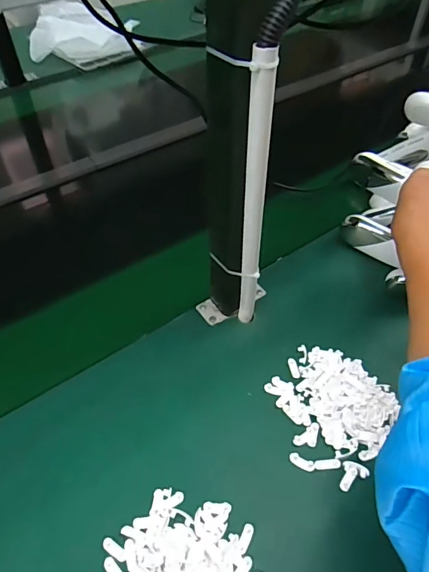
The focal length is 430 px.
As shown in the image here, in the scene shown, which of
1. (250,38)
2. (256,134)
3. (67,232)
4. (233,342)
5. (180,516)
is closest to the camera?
(250,38)

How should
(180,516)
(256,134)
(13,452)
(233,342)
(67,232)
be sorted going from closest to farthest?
(256,134) → (180,516) → (13,452) → (233,342) → (67,232)

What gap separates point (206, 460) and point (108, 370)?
17.4cm

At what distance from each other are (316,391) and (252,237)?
0.665 ft

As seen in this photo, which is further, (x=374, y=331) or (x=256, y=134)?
(x=374, y=331)

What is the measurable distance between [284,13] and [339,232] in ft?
1.402

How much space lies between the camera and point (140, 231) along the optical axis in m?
1.523

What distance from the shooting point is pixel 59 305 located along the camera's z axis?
24.39 inches

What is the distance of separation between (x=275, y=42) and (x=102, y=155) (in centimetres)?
61.8

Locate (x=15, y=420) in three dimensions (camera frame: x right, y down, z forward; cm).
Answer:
(-24.0, 16.3, 51.4)

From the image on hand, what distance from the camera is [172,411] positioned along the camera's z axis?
20.17 inches

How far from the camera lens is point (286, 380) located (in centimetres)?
53.5

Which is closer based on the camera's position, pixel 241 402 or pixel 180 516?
pixel 180 516

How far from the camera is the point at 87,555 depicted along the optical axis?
414mm

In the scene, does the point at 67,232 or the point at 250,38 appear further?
the point at 67,232

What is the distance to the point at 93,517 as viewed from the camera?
437 mm

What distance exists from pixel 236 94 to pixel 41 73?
3.320 ft

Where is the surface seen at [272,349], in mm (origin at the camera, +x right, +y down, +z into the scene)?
(77, 85, 567)

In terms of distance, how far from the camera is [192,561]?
0.399 metres

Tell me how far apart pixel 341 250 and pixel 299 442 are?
1.049ft

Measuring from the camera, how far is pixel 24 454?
48.7 cm

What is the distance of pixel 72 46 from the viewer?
1155 mm

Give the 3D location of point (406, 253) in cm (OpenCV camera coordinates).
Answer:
(21.4, -3.7, 47.4)
